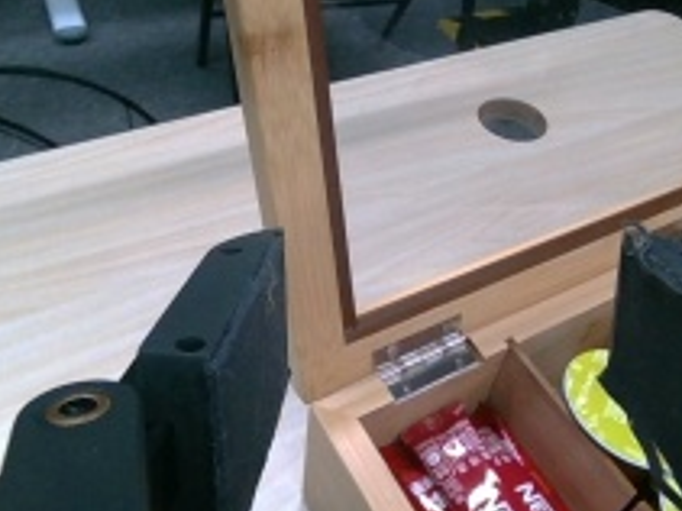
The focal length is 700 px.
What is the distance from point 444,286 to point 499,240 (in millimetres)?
29

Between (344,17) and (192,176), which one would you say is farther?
(192,176)

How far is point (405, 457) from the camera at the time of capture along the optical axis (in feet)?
0.846

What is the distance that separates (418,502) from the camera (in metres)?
0.248

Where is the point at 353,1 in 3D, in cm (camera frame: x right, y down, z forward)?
(0.4, -7.1, 19.6)

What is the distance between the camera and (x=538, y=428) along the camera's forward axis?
0.846ft

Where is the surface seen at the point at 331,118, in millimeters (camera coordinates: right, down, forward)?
(-2, -40, 205)

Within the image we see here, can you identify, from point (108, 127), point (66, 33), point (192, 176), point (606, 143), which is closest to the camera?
point (606, 143)

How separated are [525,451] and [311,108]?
0.518 ft

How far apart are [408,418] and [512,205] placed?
8.8 centimetres

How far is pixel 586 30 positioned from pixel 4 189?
1.042ft

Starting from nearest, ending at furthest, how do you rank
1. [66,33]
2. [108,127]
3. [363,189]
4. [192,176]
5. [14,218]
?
[363,189], [14,218], [192,176], [108,127], [66,33]

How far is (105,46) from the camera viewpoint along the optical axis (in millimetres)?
1608

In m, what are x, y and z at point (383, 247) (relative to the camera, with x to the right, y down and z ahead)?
(0.015, -0.003, 0.236)

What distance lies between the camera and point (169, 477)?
0.075 metres

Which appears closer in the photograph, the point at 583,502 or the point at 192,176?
the point at 583,502

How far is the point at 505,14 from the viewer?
0.748 feet

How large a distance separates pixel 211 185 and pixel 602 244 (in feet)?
0.753

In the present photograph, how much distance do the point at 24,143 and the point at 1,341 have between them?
3.758 ft

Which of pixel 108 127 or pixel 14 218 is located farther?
pixel 108 127

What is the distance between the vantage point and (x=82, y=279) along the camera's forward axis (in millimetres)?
363

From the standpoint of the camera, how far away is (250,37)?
184 millimetres

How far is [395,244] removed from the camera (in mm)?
238
